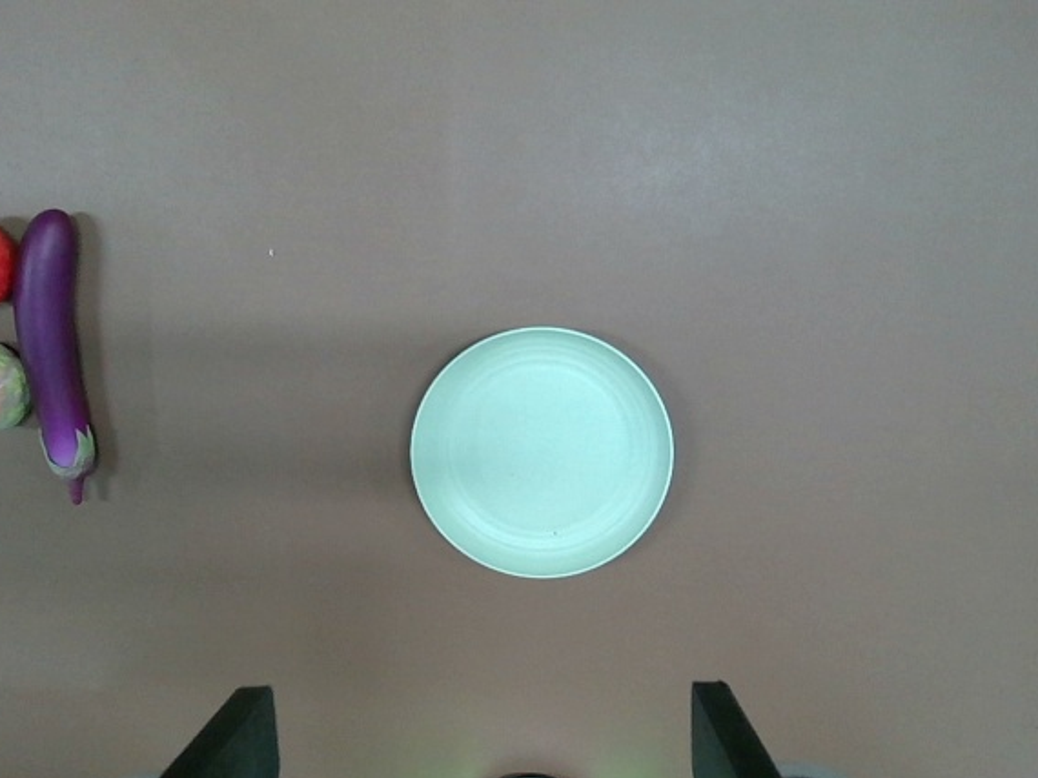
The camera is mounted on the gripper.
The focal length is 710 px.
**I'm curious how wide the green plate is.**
22.5 cm, roughly.

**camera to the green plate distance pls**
Roughly 62.2 cm.

